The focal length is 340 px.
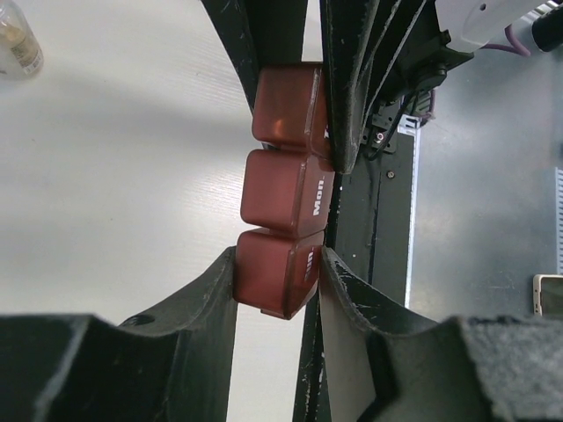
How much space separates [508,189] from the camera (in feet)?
1.928

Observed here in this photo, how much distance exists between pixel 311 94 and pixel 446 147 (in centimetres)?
50.1

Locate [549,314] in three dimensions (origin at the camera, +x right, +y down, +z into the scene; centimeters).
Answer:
(44.5, 16.9, 57.2)

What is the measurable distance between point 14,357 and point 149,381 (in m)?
0.026

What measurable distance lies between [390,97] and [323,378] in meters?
0.379

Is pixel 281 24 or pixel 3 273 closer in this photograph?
pixel 281 24

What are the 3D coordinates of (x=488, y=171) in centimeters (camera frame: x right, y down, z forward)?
(34.4, -7.0, 57.4)

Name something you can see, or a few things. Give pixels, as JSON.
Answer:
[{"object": "small clear vial", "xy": [18, 40]}]

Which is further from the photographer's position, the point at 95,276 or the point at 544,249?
the point at 544,249

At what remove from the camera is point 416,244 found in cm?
49.7

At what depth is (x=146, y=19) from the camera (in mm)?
388

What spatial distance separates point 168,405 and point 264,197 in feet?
0.237

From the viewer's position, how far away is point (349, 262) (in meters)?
0.451

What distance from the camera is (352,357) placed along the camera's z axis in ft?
0.220

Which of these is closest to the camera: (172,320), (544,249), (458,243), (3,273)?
(172,320)

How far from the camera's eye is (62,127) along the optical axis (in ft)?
1.126

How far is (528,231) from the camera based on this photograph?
594 millimetres

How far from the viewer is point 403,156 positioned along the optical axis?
1.649 ft
